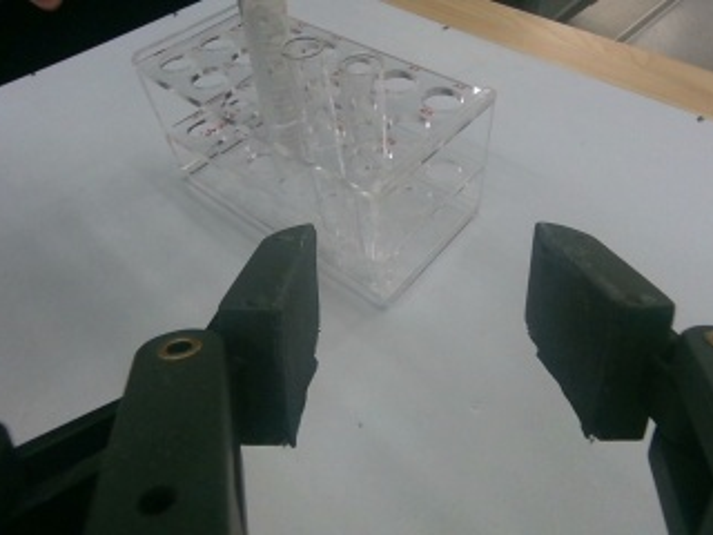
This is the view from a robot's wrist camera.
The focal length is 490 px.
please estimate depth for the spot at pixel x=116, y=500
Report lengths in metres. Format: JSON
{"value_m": 0.050}
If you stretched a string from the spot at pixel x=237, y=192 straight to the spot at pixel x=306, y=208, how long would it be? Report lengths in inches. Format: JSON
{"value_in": 2.8}
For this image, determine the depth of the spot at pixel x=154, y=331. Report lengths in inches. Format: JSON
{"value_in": 8.9}
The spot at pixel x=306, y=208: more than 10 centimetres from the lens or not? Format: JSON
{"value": true}
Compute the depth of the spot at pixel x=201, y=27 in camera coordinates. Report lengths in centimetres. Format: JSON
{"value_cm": 40.5}
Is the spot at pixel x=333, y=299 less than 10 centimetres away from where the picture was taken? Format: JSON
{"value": false}
